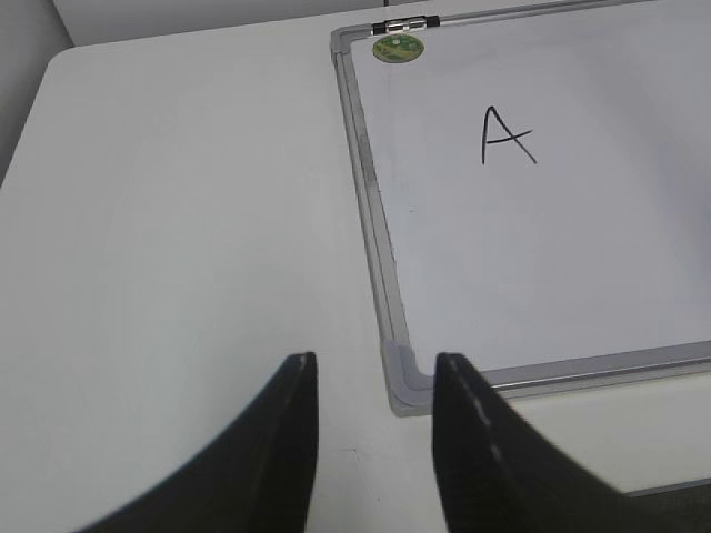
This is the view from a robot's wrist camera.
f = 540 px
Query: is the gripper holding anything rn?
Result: No, nothing between the fingers.
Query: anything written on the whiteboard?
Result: Yes, a letter A is drawn on it in thin dark strokes.
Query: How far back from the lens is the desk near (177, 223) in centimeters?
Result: Around 46.5 centimeters.
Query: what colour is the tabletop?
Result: The tabletop is white.
